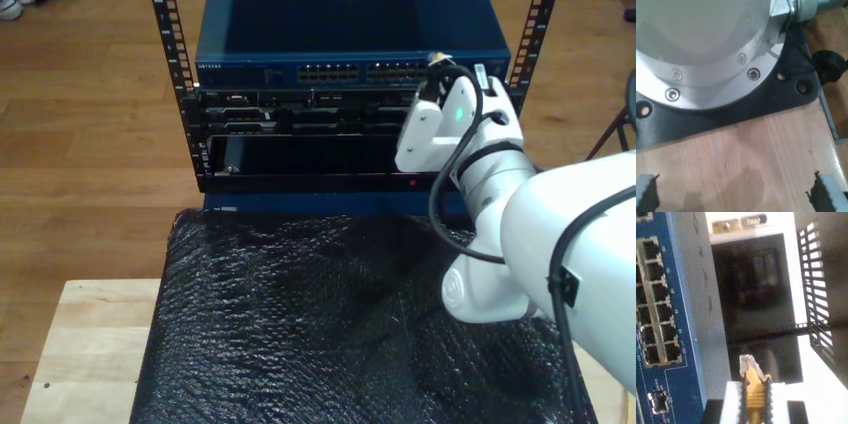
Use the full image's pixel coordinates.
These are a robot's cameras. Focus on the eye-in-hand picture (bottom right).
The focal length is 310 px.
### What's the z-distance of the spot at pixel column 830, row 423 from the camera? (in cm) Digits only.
276.0

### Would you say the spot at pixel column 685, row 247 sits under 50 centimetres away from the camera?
Yes

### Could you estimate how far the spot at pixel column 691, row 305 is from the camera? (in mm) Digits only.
228

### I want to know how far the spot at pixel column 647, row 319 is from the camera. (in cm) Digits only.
21.4

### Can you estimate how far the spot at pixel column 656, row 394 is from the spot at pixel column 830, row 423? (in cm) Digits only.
282.7

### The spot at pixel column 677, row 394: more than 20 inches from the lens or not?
No

